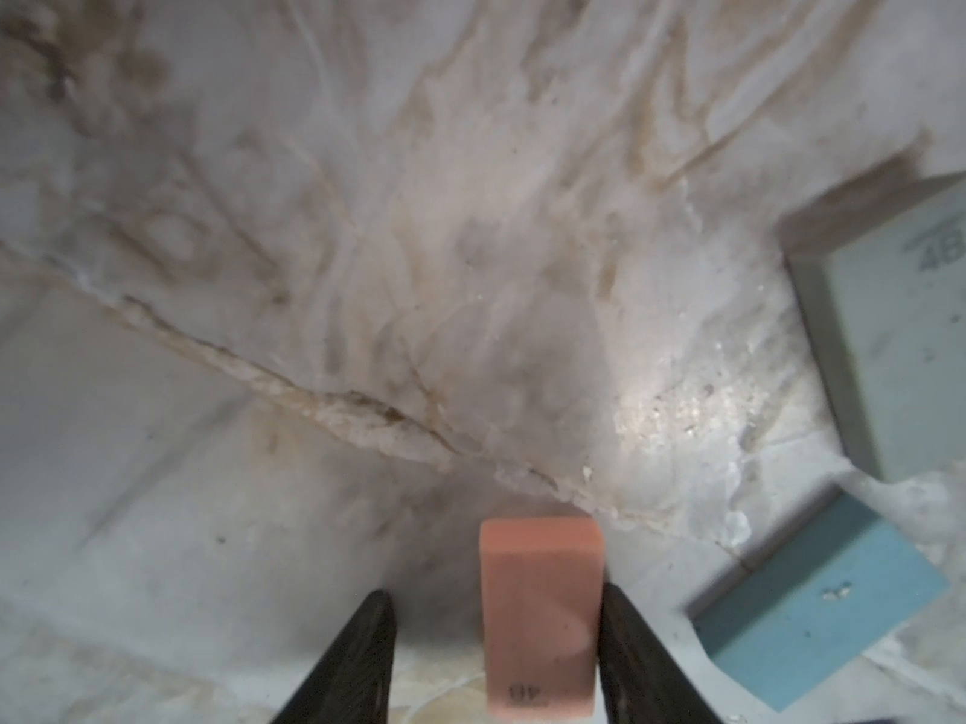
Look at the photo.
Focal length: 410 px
### What is the real-world size of the blue eraser at (846, 579) at its longest, in meters?
0.044

